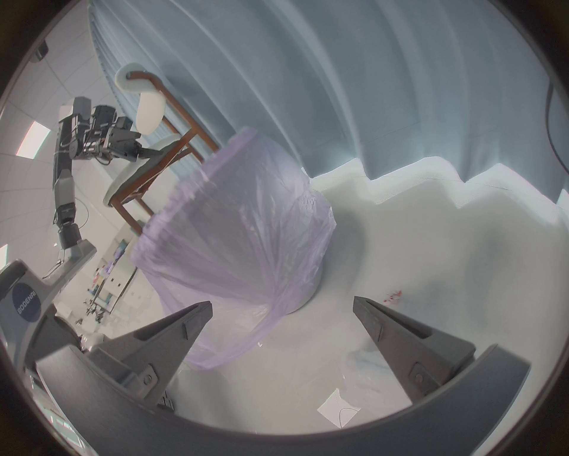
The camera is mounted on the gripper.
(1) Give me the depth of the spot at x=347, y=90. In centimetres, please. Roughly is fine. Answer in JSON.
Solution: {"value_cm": 21}
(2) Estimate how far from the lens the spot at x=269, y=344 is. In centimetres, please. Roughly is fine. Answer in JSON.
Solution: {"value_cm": 22}
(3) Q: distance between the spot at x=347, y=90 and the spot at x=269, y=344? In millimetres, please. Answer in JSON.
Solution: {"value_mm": 464}
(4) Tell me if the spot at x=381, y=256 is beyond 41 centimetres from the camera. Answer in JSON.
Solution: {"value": false}
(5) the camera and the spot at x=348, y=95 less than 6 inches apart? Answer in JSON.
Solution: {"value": false}
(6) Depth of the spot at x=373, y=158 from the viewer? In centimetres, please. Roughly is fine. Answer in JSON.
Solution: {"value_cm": 28}
